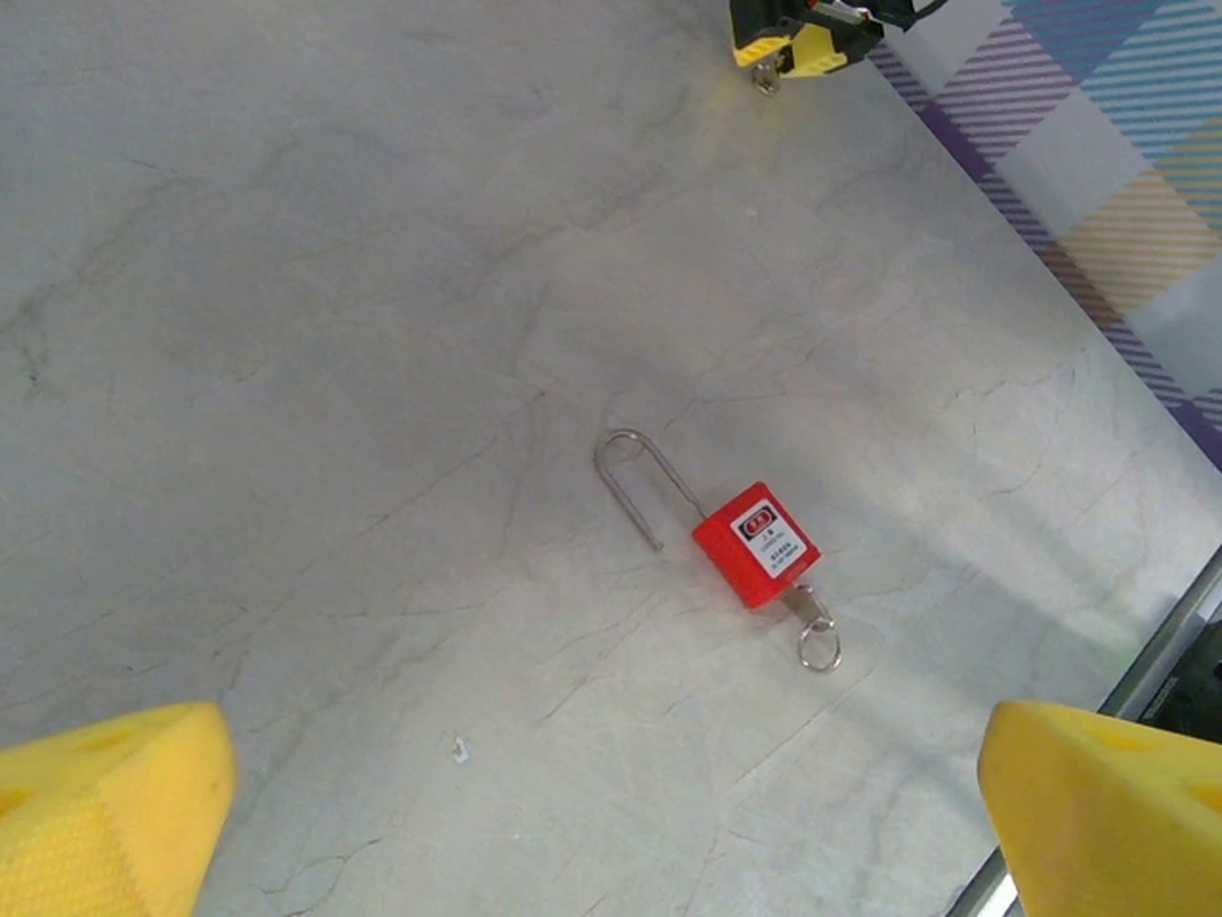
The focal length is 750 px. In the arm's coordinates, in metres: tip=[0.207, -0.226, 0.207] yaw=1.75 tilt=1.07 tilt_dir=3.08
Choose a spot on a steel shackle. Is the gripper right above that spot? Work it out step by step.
Steel shackle: at (674, 474)
Spot straight below the gripper: (375, 859)
Gap right in the picture ~ 0.112 m
Gap up in the picture ~ 0.163 m
Picture right, in the arm's axes = (cos(yaw), sin(yaw)) = (cos(1.75), sin(1.75)) = (-0.178, 0.984)
Picture up, in the arm's axes = (-sin(yaw), cos(yaw)) = (-0.984, -0.178)
Move = gap right * picture right + gap up * picture up = 0.112 * (-0.178, 0.984) + 0.163 * (-0.984, -0.178) = (-0.180, 0.081) m
Target = tip + move = (0.207, -0.226) + (-0.180, 0.081) = (0.027, -0.145) m
Distance to move = sqrt((-0.180)**2 + 0.081**2) = 0.197 m
Lined up (within 0.02 m)? 0.197 >= 0.02, so no
